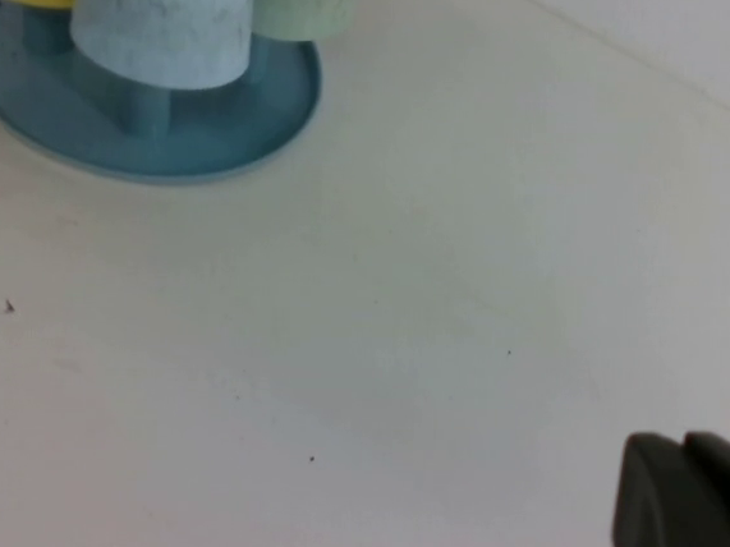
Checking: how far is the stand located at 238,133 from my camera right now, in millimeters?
The stand located at 238,133 sits about 415 millimeters away.
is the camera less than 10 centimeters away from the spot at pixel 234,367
No
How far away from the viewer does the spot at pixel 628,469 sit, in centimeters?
The camera is 11.3 centimeters from the spot at pixel 628,469.
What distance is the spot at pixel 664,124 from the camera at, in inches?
I'd estimate 21.4 inches.
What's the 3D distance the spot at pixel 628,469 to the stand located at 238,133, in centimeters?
Close to 33.6 centimeters.
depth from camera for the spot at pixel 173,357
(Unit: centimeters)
Somewhere near 33.3 centimeters.
